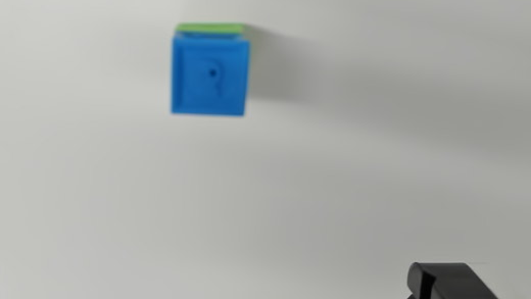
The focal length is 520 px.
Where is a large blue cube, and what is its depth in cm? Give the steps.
Pixel: (209, 51)
Endpoints: (173, 68), (248, 70)
Size in pixels = sqrt((248 - 173)^2 + (70 - 68)^2) = 75 px
Actual size: about 5.2 cm
Distance = focal length * actual size / size in pixels = 520 * 5.2 / 75 = 36.1 cm
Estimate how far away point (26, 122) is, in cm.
47.8
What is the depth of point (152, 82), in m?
0.47
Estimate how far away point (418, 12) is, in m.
0.45
